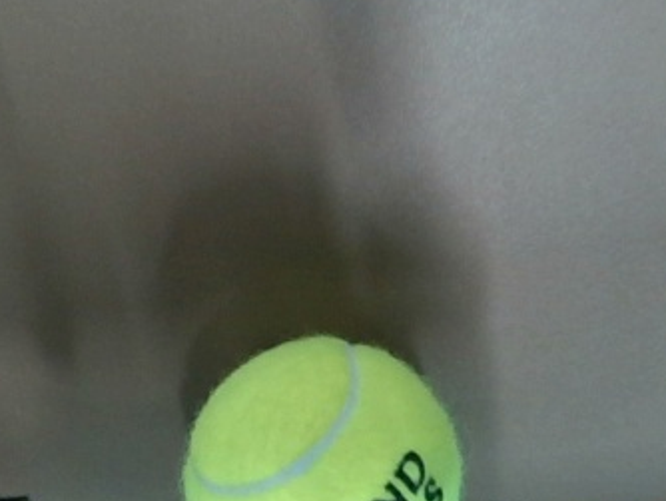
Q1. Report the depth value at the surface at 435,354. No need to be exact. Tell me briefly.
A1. The camera is 22 centimetres from the surface at 435,354.

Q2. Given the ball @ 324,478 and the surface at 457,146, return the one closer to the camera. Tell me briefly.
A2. It looks like the ball @ 324,478 is nearer.

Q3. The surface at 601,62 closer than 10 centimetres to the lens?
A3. No

